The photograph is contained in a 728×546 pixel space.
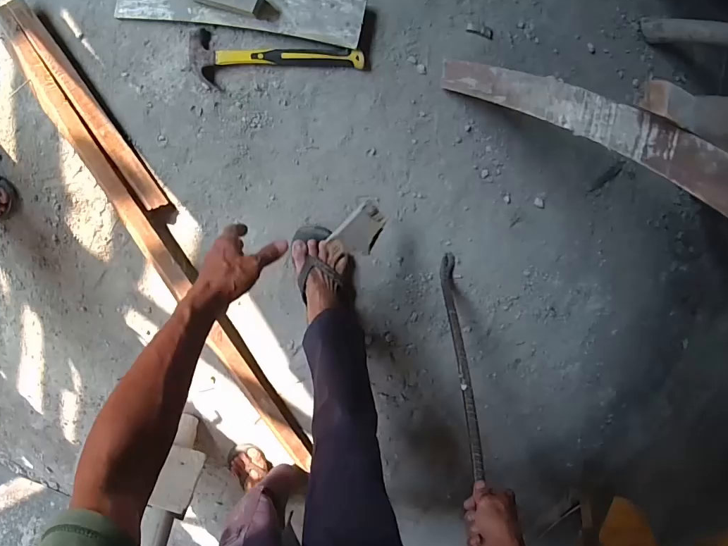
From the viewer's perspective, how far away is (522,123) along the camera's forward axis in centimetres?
83.1

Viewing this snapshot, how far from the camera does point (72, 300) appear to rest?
0.871 m

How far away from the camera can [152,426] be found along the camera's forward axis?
32.8 centimetres

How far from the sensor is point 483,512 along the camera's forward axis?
487 mm

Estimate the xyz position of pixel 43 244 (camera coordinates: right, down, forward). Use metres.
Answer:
(-0.728, -0.084, 0.804)

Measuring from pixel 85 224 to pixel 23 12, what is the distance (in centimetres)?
51.2

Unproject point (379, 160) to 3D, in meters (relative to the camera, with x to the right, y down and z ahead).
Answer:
(0.037, -0.219, 0.838)

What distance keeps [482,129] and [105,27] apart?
2.535 ft

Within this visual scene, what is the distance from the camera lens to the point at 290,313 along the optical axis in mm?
947

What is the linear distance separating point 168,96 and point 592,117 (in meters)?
0.726

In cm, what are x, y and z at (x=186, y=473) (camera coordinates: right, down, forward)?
(-39.7, 47.2, 87.7)

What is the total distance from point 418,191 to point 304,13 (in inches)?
16.08

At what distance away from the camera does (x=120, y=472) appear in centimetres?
27.7

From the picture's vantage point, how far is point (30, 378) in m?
0.945

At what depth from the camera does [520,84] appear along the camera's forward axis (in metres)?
0.574

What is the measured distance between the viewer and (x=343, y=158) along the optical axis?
32.77 inches
